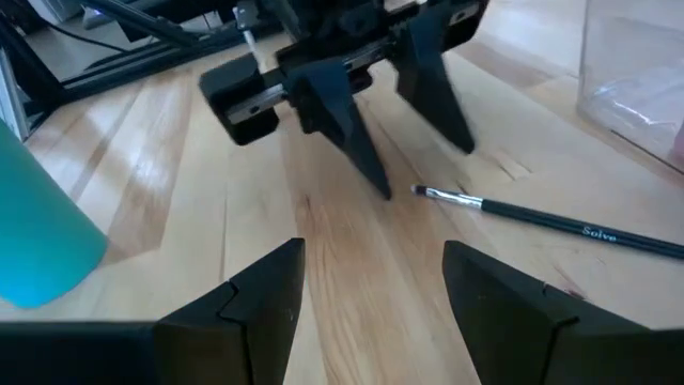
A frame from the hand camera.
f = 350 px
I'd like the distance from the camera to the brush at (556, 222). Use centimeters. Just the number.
15.6
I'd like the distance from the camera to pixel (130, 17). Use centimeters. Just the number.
47.2
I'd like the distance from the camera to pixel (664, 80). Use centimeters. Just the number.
21.2
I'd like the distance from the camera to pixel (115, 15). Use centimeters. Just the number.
46.6
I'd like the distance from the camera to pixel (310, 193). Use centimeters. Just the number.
21.8
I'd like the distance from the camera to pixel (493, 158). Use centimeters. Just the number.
19.9
